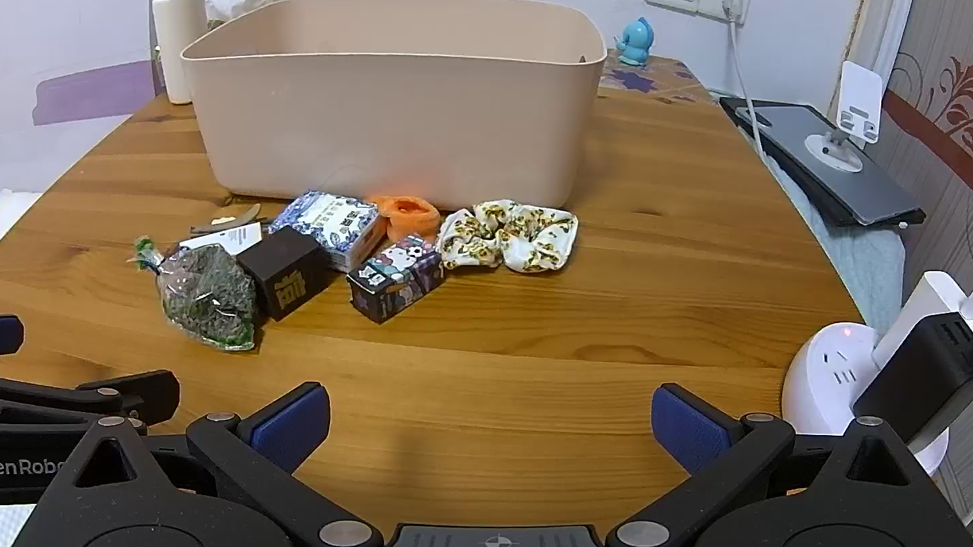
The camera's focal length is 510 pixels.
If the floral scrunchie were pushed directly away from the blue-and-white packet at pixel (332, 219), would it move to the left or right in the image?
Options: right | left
right

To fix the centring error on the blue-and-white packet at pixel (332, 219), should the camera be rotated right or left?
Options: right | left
left

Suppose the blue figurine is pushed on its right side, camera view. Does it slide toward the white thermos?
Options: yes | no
yes

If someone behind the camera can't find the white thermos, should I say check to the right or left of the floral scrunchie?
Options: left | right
left

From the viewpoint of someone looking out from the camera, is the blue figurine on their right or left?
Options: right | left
right

